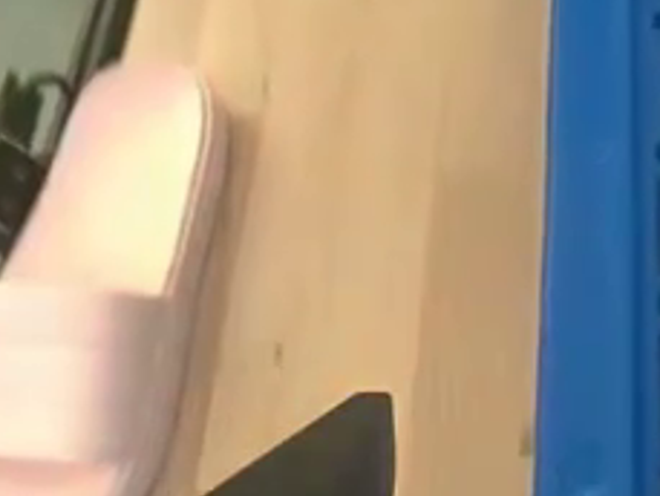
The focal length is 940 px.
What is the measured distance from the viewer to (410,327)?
402 millimetres

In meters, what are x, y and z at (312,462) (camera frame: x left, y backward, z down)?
(0.001, -0.084, 0.019)

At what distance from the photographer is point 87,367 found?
408mm

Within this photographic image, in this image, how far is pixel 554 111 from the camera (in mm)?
174

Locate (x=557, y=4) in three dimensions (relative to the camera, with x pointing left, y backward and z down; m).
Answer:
(-0.046, -0.184, -0.049)

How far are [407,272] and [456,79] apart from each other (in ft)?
0.330

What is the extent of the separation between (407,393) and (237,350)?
87 millimetres

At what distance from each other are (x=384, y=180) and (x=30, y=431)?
0.184m

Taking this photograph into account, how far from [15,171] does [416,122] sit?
0.573 feet

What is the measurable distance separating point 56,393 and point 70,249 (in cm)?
6.8

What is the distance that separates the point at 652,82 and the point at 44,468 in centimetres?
32.3

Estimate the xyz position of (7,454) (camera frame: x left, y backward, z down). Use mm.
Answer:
(128, -404, 85)

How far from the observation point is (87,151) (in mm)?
441

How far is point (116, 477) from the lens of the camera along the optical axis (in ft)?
1.349

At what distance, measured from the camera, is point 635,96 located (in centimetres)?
17.1

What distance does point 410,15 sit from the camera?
47.2cm

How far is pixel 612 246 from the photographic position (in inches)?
6.22

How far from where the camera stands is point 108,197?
44.2cm
